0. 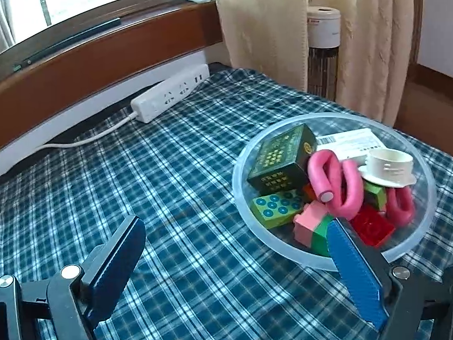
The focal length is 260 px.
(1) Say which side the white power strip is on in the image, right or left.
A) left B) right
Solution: A
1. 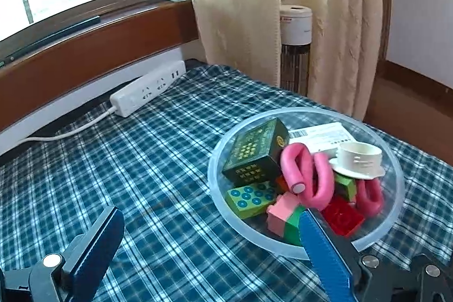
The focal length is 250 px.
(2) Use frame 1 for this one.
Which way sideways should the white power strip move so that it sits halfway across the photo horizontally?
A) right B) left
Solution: A
